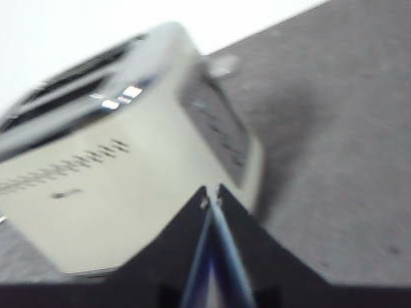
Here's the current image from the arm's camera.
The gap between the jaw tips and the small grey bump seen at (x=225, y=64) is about 28.8 cm.
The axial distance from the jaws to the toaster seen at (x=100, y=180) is 22.3 cm.
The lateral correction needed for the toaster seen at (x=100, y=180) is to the left.
